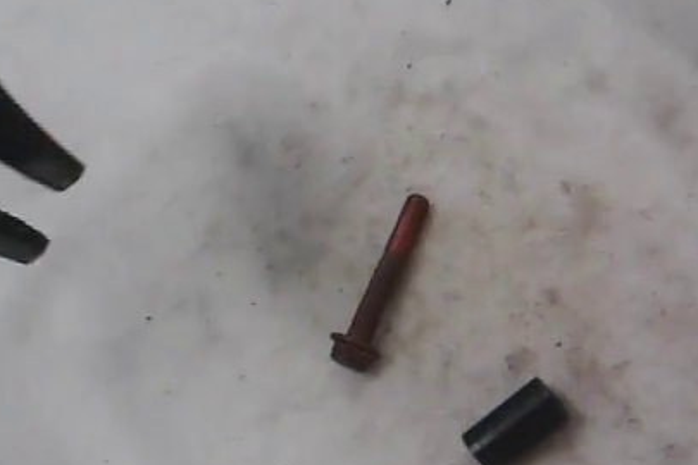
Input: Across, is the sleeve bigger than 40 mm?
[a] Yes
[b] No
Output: [b]
